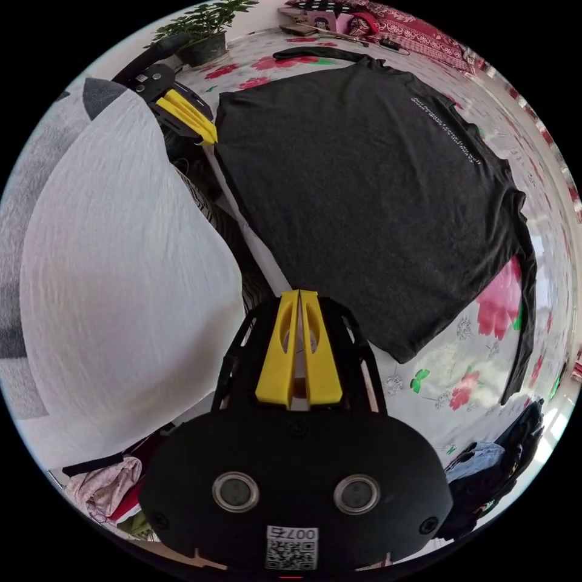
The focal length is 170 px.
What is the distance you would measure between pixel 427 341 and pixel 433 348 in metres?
0.02

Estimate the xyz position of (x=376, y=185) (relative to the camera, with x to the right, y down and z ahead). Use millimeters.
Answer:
(124, -161, 197)

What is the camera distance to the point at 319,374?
6.5 cm

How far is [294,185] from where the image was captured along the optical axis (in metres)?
0.21

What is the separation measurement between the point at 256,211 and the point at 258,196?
0.076ft

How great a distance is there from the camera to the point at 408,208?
19.4 cm

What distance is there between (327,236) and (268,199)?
101 mm

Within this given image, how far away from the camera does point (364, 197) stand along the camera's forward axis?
0.20 metres

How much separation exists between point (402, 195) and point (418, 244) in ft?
0.25

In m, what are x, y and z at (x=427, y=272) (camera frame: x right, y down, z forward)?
(0.196, -0.034, 0.198)

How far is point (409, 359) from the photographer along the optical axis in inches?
8.07

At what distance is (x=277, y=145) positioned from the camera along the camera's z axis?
0.21 meters

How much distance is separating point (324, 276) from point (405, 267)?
11.6 centimetres

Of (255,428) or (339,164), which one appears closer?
(255,428)

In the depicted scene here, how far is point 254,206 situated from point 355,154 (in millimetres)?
179

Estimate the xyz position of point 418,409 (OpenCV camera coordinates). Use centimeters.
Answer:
(22.4, 19.9, 20.6)

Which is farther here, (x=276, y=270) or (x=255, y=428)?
(x=276, y=270)

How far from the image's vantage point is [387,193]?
0.20 metres

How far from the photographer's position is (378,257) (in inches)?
8.07

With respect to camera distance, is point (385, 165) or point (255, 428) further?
point (385, 165)

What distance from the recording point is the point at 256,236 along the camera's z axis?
0.767 feet
